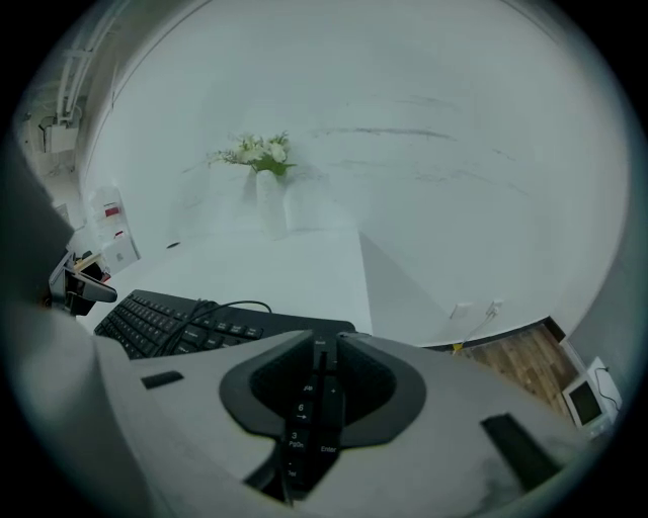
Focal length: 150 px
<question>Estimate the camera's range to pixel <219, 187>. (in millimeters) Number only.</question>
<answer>495</answer>
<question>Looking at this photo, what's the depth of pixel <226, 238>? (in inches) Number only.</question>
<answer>20.4</answer>
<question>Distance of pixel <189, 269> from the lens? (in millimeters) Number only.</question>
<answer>334</answer>
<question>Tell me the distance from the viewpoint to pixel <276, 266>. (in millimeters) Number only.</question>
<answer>320</answer>
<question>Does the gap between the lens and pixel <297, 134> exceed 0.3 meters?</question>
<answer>Yep</answer>
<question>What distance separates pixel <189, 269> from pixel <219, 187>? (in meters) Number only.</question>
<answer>0.345</answer>
